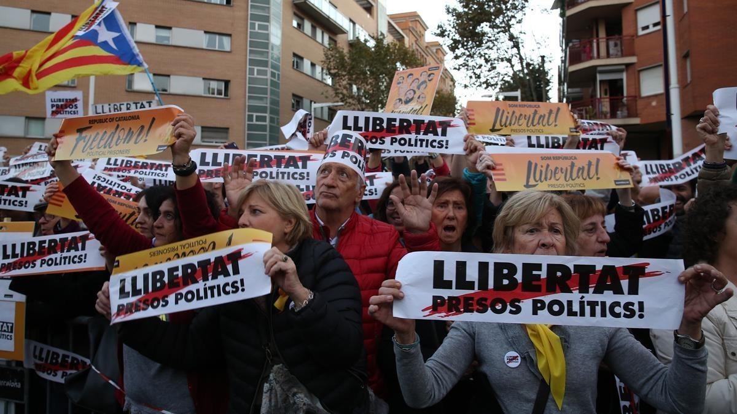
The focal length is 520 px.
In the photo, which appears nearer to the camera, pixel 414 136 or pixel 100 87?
pixel 414 136

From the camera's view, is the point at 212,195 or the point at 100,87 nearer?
the point at 212,195

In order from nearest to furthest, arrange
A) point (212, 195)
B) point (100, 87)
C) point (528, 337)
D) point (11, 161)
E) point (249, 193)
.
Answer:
point (528, 337), point (249, 193), point (212, 195), point (11, 161), point (100, 87)

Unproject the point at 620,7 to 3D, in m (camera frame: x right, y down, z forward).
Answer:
(13.31, -10.58, 27.73)

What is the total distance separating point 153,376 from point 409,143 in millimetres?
2739

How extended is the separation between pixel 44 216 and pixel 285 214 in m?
3.71

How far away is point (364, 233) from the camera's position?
3.12 m

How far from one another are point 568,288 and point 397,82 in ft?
13.2

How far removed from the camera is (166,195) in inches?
136

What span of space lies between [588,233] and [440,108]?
103ft

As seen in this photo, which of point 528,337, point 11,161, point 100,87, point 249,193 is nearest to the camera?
point 528,337

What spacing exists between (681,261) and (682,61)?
72.6 ft

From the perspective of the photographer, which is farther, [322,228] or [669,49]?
[669,49]

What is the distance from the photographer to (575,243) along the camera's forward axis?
2.63 metres

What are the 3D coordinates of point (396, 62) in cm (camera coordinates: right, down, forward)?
(164, -844, 3069)

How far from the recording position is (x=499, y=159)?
4207 millimetres

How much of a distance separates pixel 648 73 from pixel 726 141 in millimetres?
26287

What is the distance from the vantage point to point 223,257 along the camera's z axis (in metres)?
2.45

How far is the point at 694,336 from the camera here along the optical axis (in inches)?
81.6

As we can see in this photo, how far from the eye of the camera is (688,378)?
2045 mm

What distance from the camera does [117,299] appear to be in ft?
8.55

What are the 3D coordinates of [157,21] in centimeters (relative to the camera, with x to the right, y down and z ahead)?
(-1136, -1001, 2822)

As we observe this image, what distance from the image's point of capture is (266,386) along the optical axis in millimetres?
2379
